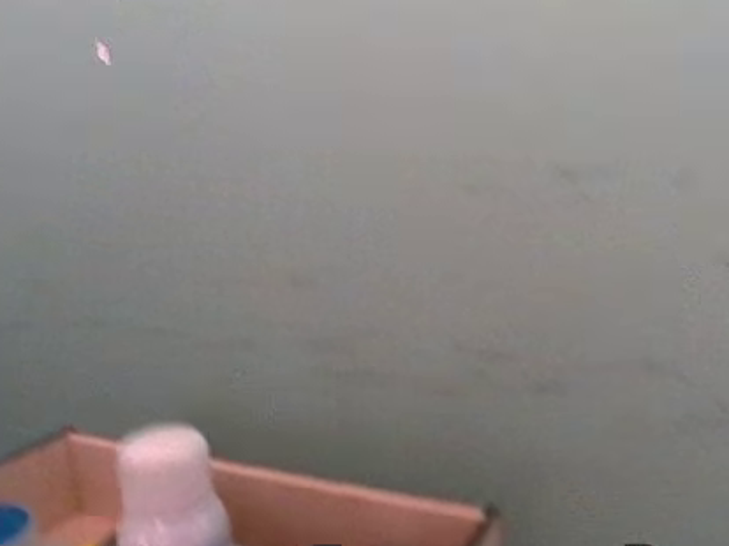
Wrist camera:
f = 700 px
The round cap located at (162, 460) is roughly 34 mm across.
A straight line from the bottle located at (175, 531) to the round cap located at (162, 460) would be 30 mm long.
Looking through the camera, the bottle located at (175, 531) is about 275 mm away.
